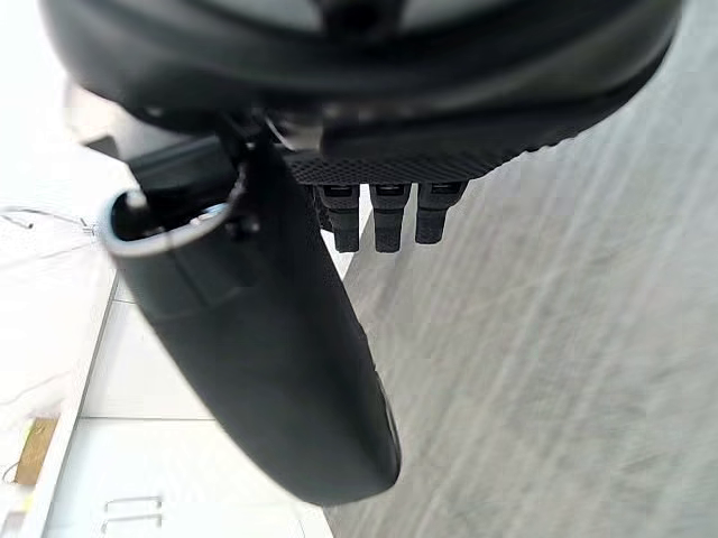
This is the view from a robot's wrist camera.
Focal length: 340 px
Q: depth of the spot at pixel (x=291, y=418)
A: 2.2in
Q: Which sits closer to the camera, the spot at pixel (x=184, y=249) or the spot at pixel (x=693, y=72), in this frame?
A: the spot at pixel (x=184, y=249)
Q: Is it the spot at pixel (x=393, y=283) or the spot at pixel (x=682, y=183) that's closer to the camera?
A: the spot at pixel (x=682, y=183)
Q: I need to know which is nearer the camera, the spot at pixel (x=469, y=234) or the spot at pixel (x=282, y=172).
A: the spot at pixel (x=282, y=172)
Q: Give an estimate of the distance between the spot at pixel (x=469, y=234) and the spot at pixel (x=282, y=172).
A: 35.7in
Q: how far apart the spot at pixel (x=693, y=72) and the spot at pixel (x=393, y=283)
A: 31.9in
